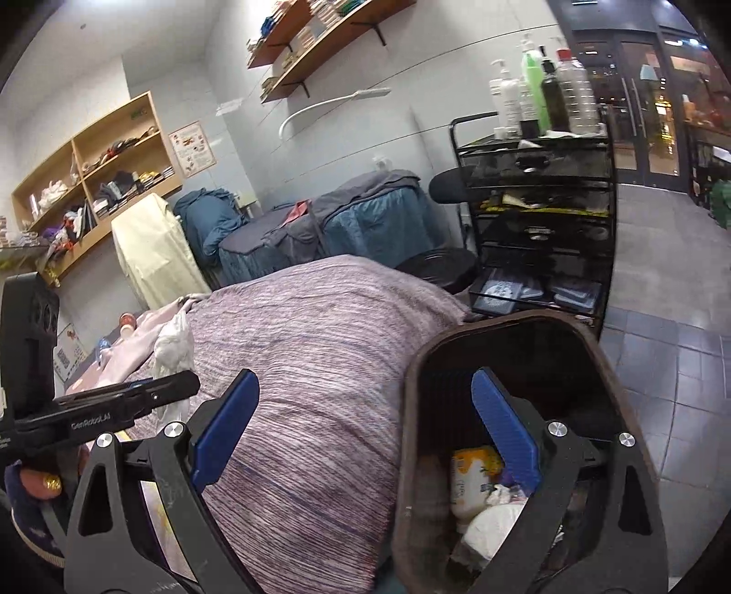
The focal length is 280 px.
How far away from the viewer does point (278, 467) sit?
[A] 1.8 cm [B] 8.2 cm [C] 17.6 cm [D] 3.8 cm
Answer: C
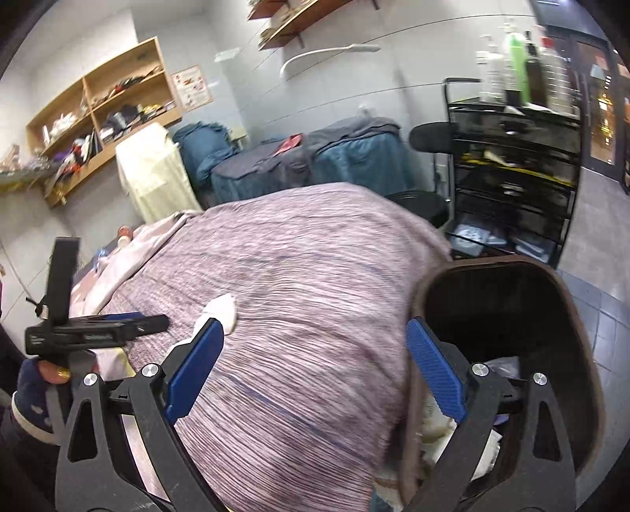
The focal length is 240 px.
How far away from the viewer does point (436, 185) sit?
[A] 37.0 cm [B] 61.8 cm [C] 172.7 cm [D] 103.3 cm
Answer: D
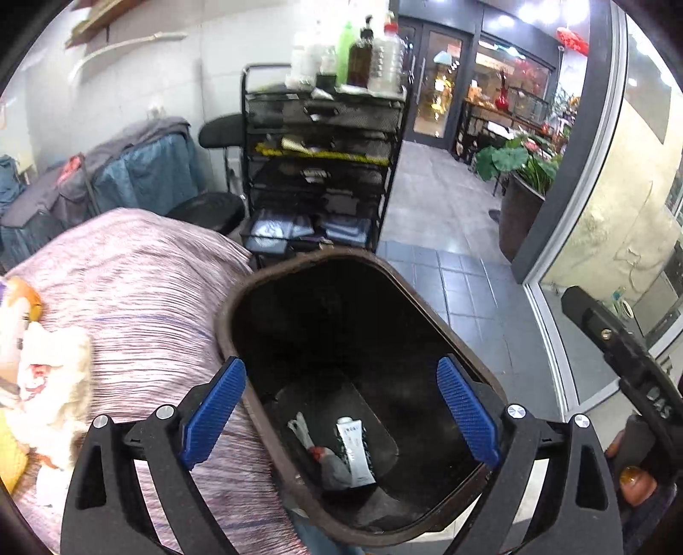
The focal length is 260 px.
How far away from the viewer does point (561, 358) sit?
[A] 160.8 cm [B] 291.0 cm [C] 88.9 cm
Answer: C
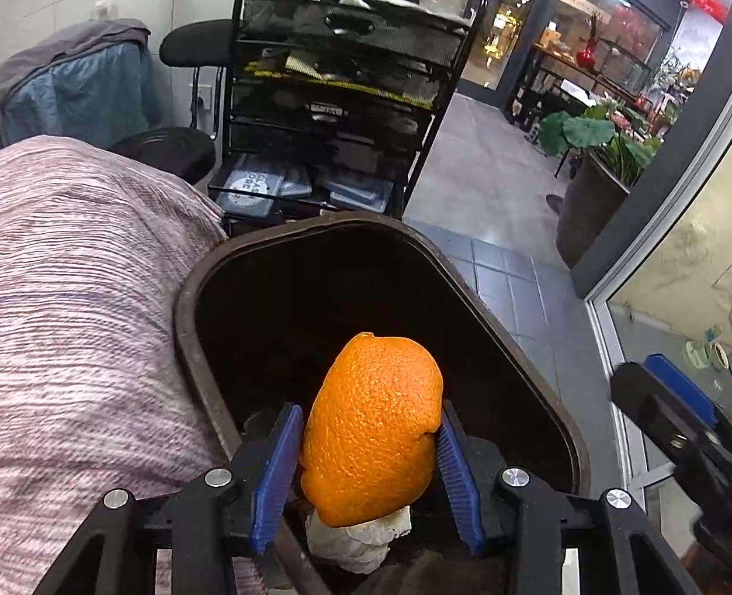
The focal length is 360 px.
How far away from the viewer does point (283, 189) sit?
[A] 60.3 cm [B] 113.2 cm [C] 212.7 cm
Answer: A
